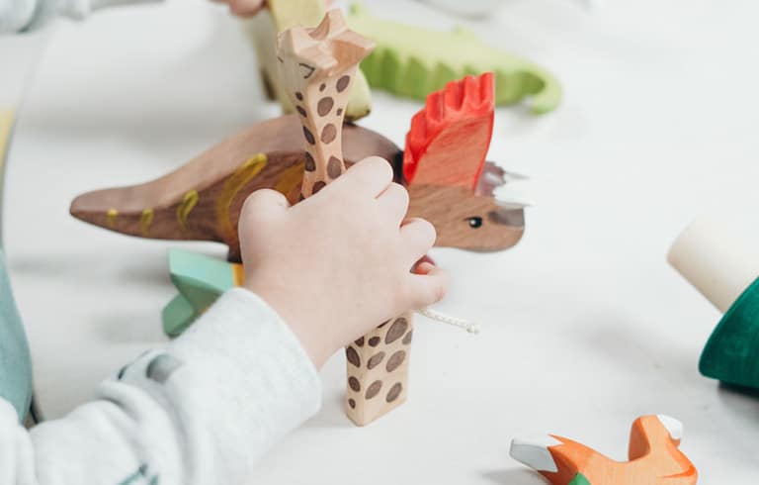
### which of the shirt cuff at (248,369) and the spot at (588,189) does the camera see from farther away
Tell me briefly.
Farther: the spot at (588,189)

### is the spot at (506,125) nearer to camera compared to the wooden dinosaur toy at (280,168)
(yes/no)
no

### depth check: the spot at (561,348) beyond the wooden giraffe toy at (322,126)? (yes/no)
yes

